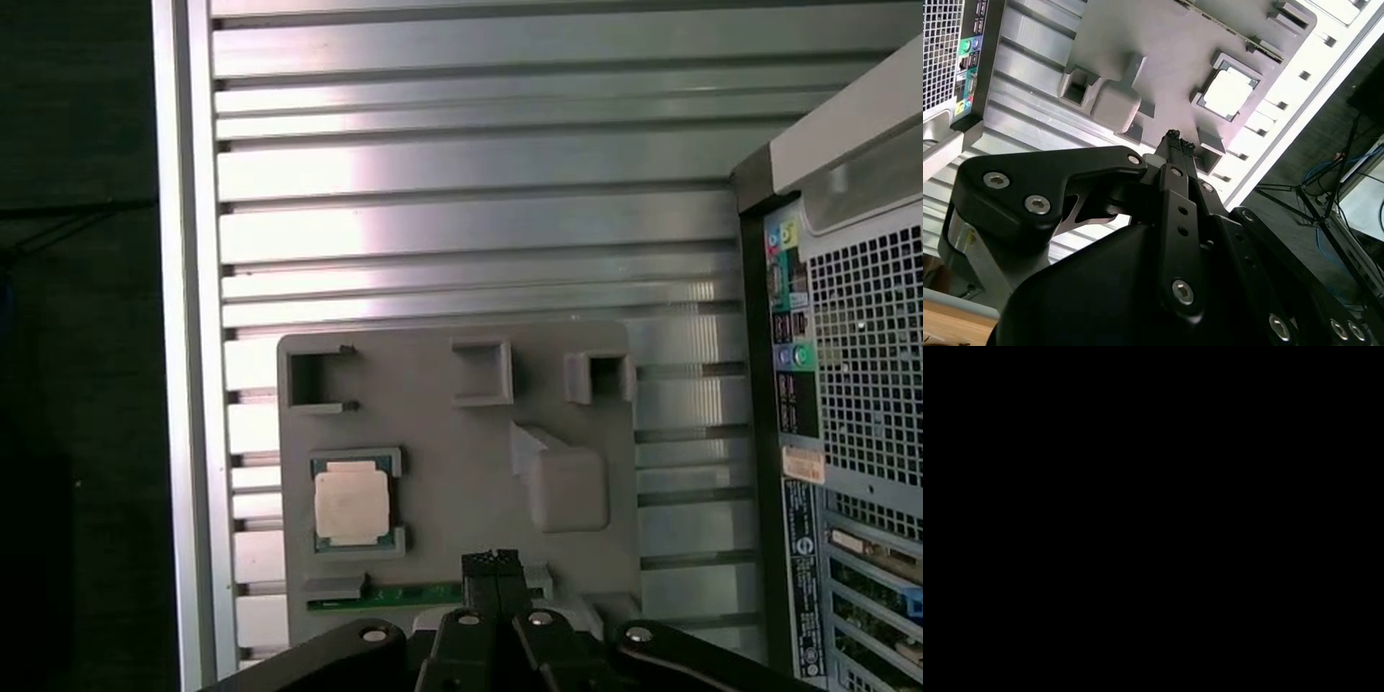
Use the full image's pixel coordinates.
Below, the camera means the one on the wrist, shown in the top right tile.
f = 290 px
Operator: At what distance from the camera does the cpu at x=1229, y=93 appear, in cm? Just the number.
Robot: 32
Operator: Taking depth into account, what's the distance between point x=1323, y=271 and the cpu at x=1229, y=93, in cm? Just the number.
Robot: 181
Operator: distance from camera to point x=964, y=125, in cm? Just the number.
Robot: 32
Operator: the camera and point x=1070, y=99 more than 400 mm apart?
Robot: No.
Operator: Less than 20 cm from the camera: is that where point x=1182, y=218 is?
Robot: Yes.
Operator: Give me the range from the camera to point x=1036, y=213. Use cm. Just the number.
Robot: 7
